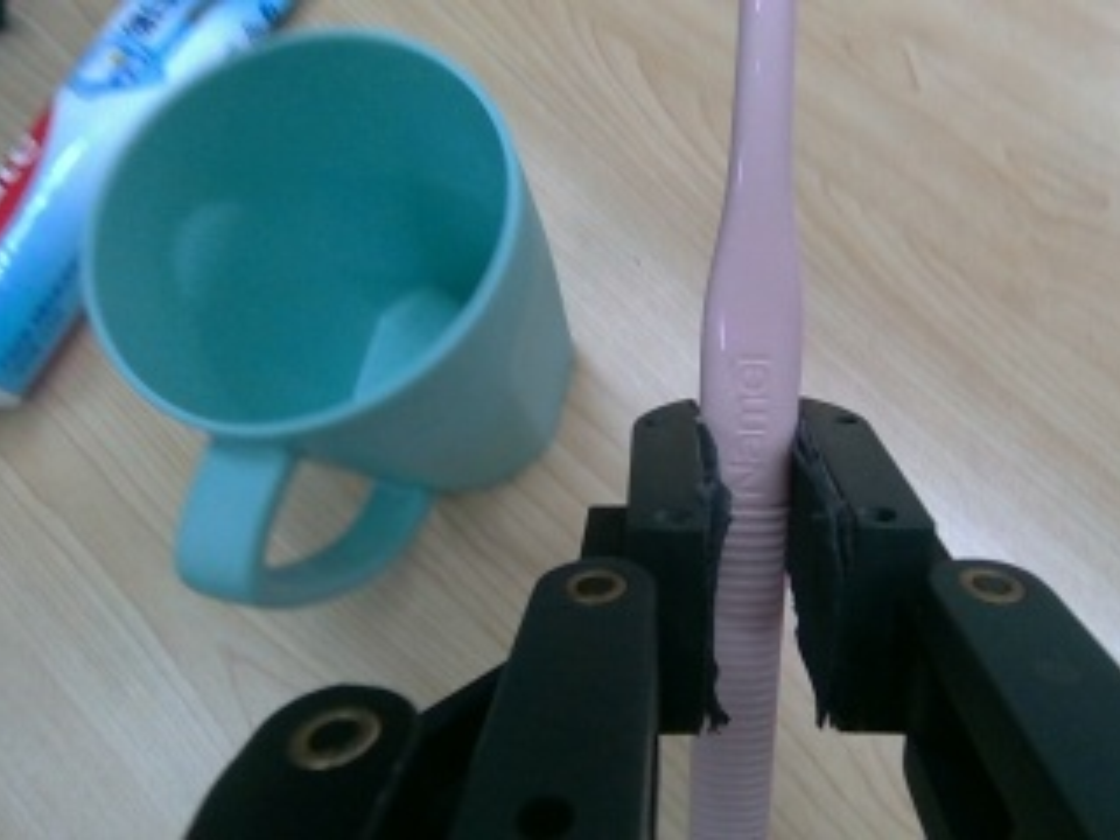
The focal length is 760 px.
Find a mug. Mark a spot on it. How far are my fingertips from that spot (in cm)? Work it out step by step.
Where the fingertips would meet: pixel (738, 463), depth ≈ 11.2 cm
Mug: pixel (323, 299), depth ≈ 21.0 cm
Ahead = object depth − fingertip depth = 21.0 − 11.2 = 9.8 cm
Right of the fingertips ≈ -10.7 cm
Down from the fingertips ≈ -4.0 cm
Distance = √(ahead² + right² + down²) = √(9.8² + (-10.7)² + (-4.0)²) = 15.1 cm
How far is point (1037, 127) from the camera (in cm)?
25.7
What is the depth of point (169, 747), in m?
0.22
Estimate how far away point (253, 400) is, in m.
0.19
